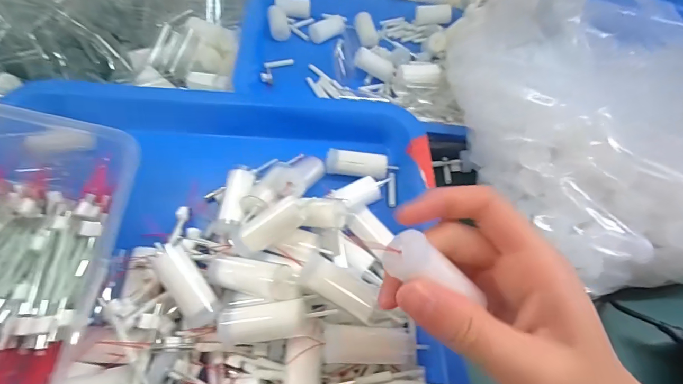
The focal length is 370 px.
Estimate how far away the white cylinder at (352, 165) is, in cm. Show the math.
Edge pixels: (325, 161), (387, 167)
Actual size ≈ 5.1 cm
Apparent size = √((387 − 325)² + (167 − 161)²) = 62 px
Depth = focal length × actual size / apparent size = 370 × 5.1 / 62 = 30.4 cm
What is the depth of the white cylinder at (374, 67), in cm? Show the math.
Edge pixels: (355, 53), (393, 75)
Actual size ≈ 4.6 cm
Apparent size = √((393 − 355)² + (75 − 53)²) = 44 px
Depth = focal length × actual size / apparent size = 370 × 4.6 / 44 = 38.7 cm
